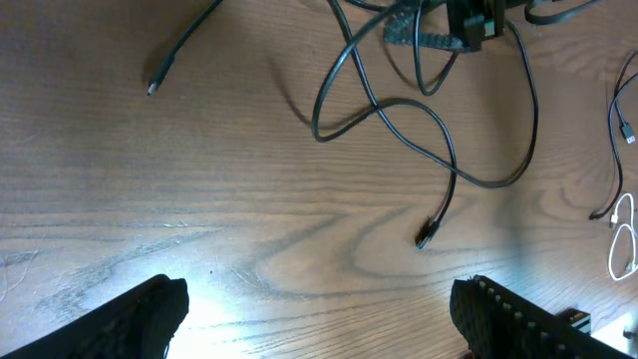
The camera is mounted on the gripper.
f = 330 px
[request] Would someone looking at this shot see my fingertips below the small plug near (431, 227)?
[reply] Yes.
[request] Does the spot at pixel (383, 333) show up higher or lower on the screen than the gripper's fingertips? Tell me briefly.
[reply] The spot at pixel (383, 333) is lower in the picture.
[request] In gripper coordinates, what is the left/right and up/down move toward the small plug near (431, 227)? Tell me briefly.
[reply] It's 122 millimetres right and 134 millimetres down.
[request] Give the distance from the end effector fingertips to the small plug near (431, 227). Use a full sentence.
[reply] The gap between the jaw tips and the small plug near (431, 227) is about 292 millimetres.
